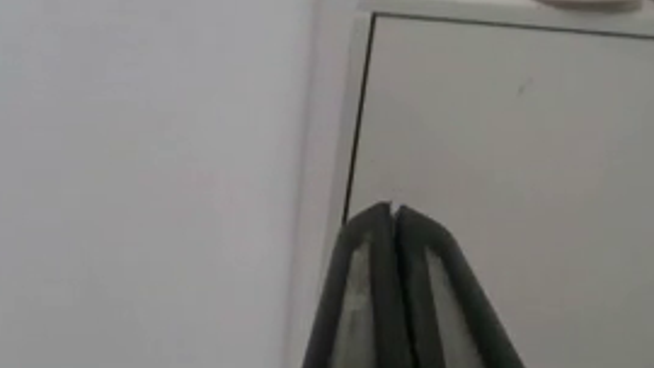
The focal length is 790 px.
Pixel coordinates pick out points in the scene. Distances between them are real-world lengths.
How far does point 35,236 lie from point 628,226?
2.112 feet

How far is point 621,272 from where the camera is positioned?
561mm

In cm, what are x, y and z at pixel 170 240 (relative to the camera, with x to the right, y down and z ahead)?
(-17.9, 6.7, 90.1)

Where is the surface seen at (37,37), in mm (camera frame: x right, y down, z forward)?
(-275, -137, 766)

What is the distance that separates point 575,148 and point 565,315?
0.489 feet

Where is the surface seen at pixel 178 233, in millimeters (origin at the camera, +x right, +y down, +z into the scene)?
(-169, 58, 898)

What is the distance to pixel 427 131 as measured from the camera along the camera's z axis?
479 mm

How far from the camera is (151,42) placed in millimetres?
773

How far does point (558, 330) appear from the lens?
59.2 cm

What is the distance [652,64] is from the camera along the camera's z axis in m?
0.47

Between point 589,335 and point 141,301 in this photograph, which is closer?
point 589,335

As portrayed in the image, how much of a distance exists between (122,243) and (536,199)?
0.54 m

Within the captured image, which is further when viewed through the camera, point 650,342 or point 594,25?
point 650,342

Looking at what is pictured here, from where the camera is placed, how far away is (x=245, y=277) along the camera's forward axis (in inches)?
36.88

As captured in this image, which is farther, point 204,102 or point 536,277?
point 204,102

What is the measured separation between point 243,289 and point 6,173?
29.6 cm

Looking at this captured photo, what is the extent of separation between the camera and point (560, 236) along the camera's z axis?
1.761ft

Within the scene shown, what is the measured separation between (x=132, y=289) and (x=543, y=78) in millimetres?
625

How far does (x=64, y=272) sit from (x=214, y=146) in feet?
0.83

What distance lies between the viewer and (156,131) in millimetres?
824

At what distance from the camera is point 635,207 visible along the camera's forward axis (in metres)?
0.53

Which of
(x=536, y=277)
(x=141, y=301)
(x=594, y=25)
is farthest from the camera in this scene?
(x=141, y=301)

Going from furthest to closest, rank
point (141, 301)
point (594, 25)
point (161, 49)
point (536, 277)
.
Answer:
point (141, 301) > point (161, 49) > point (536, 277) > point (594, 25)
